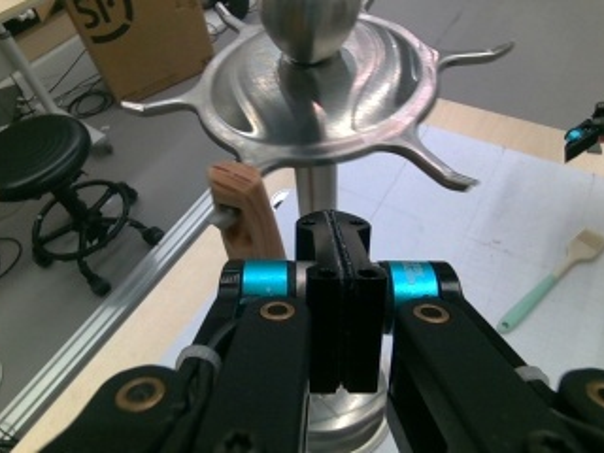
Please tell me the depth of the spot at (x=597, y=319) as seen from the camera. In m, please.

roughly 0.479 m

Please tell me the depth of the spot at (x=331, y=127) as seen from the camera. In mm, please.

roughly 125 mm

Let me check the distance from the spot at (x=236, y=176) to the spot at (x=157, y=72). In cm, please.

roughly 196.3 cm

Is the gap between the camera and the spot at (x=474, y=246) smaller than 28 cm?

no

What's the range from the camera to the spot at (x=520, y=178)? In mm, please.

roughly 613 mm

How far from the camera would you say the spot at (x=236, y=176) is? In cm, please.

roughly 10.8 cm

